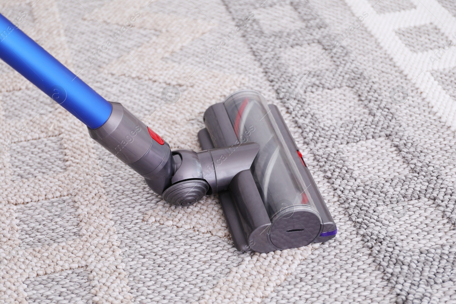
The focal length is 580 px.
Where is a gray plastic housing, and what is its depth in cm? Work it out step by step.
Position in the image: (250, 190)
Edges: (227, 97), (295, 246)
Size in the image = sqrt((295 - 227)**2 + (246 - 97)**2) = 164 px
Real size ~ 21.3 cm
Distance from the camera = focal length * real size / size in the image = 580 * 21.3 / 164 = 75.3 cm
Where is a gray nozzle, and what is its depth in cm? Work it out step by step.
Position in the image: (136, 147)
Edges: (108, 119), (170, 180)
Size in the image = sqrt((170 - 108)**2 + (180 - 119)**2) = 87 px
Real size ~ 10.6 cm
Distance from the camera = focal length * real size / size in the image = 580 * 10.6 / 87 = 70.7 cm
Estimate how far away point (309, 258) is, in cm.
75.5
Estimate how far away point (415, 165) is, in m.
0.844
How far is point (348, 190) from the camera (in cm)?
81.9
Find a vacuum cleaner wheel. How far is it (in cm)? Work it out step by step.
Position in the image: (186, 192)
Edges: (163, 198), (208, 186)
Size in the image = sqrt((208 - 163)**2 + (198 - 186)**2) = 47 px
Real size ~ 6.1 cm
Distance from the camera = focal length * real size / size in the image = 580 * 6.1 / 47 = 75.3 cm
